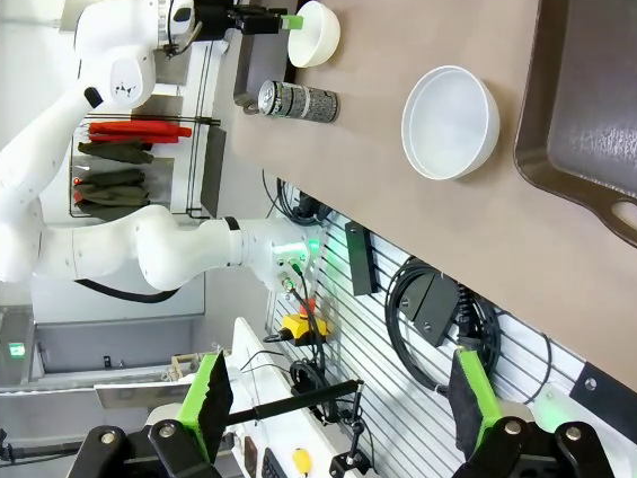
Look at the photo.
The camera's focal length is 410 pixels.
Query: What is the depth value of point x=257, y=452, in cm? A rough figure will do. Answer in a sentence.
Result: The depth of point x=257, y=452 is 119 cm.
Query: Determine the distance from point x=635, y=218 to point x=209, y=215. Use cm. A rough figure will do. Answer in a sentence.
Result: Measured in 3D, the distance from point x=635, y=218 to point x=209, y=215 is 425 cm.
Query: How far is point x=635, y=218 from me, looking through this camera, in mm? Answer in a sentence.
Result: Measured from the camera, point x=635, y=218 is 253 mm away.
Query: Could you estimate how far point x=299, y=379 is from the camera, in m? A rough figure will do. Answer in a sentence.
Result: From the viewpoint of this photo, point x=299, y=379 is 0.95 m away.
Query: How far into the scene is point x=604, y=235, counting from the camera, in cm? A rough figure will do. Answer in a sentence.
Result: The distance from the camera to point x=604, y=235 is 28 cm.
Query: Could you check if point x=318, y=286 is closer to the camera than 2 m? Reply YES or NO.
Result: YES
